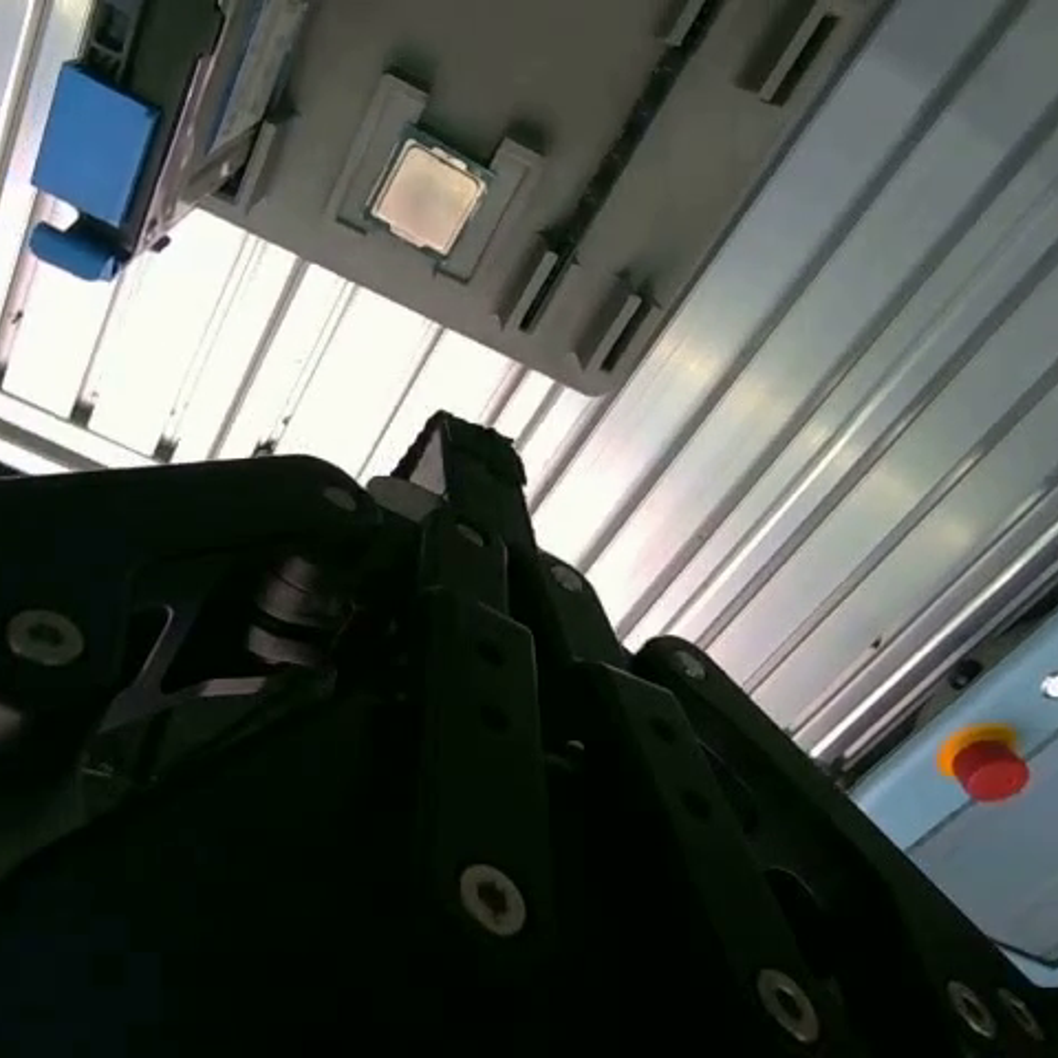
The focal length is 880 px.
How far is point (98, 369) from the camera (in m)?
0.380
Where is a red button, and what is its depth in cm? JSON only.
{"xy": [988, 770], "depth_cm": 40.1}
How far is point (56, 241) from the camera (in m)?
0.187
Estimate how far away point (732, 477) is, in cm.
39.4
